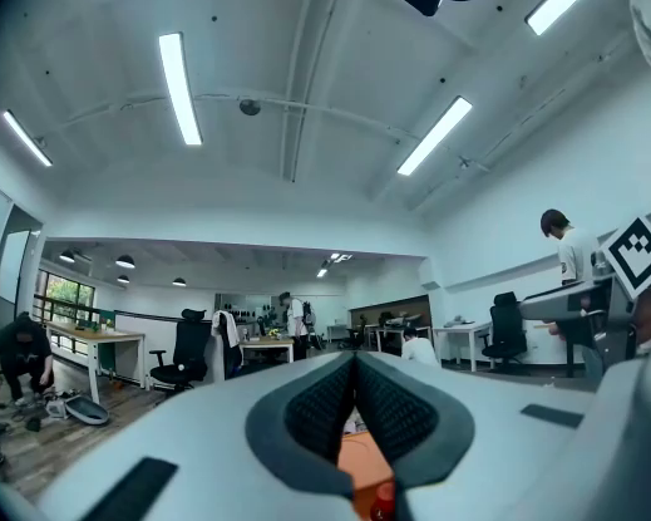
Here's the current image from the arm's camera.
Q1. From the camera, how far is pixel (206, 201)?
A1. ~282.0 centimetres

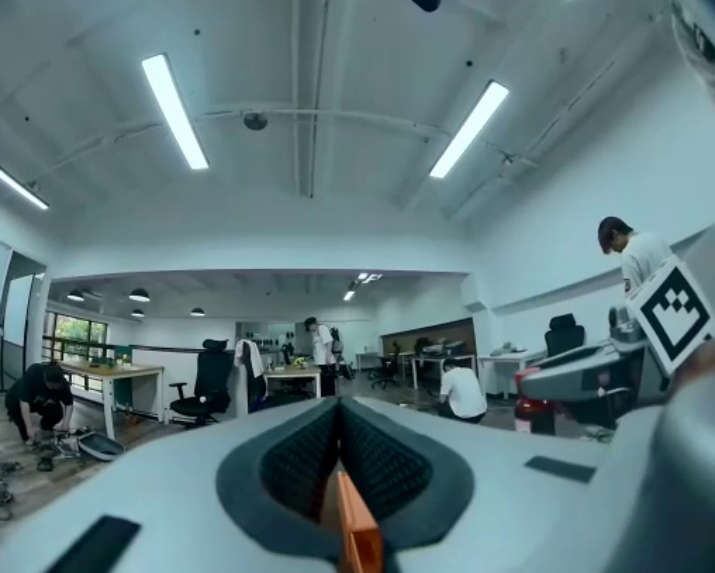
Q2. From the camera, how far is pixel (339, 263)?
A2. ~303.0 centimetres

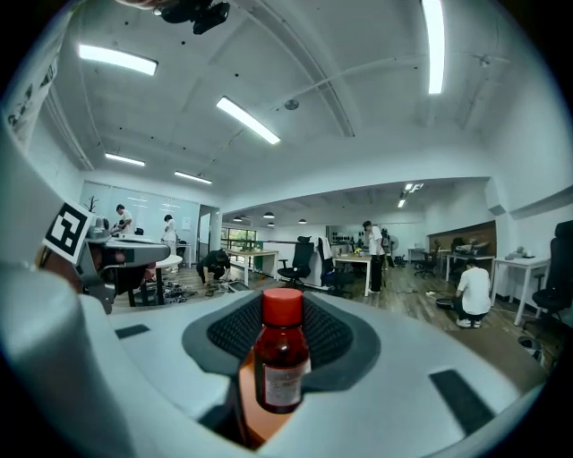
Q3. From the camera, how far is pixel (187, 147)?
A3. ~325.1 centimetres

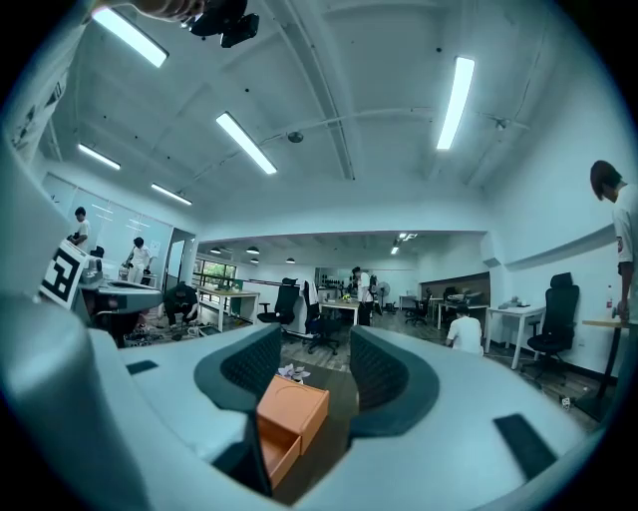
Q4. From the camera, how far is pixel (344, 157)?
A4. ~258.8 centimetres

